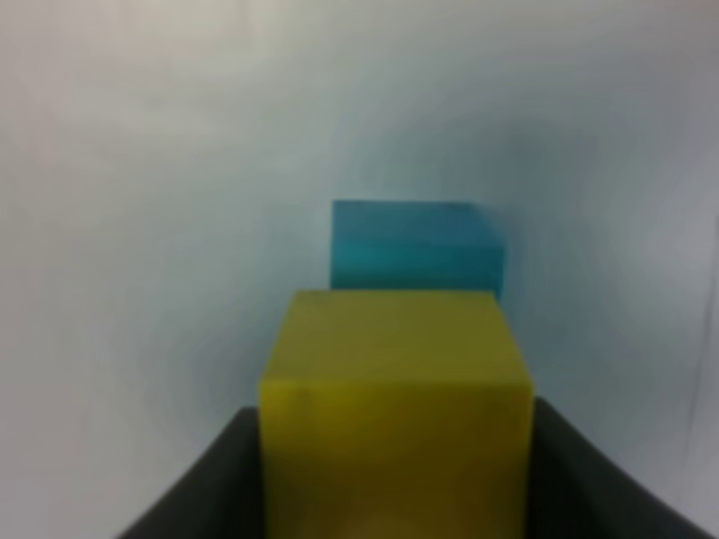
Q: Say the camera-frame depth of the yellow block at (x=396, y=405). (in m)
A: 0.11 metres, roughly.
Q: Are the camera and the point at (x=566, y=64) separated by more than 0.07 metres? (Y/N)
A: Y
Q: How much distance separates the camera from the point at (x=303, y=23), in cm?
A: The depth is 17 centimetres.
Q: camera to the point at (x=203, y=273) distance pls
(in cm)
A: It's roughly 19 centimetres from the lens.
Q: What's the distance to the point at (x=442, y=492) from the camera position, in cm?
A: About 11 centimetres.
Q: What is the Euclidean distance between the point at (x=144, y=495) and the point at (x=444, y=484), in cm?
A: 5 centimetres or so.
